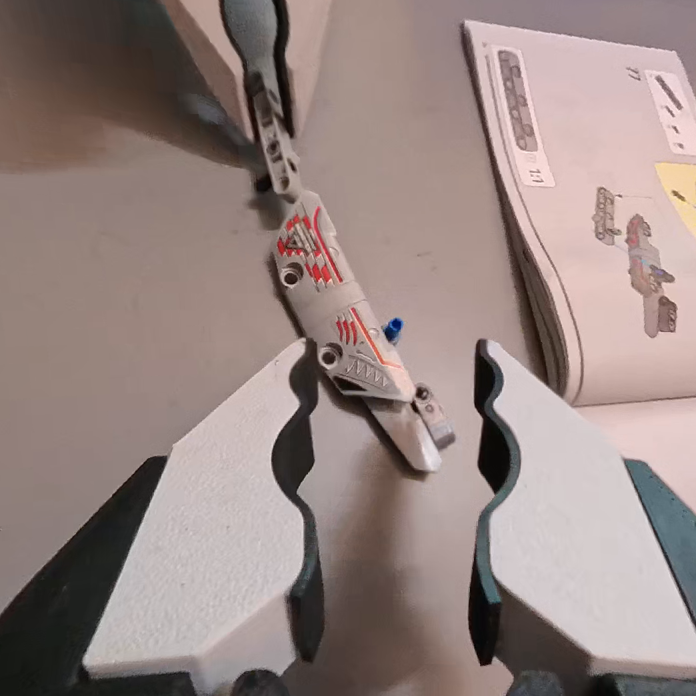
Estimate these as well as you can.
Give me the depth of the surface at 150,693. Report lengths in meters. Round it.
0.06 meters.

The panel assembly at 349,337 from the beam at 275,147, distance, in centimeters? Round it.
8 centimeters.

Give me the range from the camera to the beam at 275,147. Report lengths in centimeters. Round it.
20 centimeters.

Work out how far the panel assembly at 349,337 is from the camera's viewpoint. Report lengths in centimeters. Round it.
18 centimeters.

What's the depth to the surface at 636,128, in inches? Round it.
10 inches.

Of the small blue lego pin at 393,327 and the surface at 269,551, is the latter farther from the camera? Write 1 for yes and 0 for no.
0

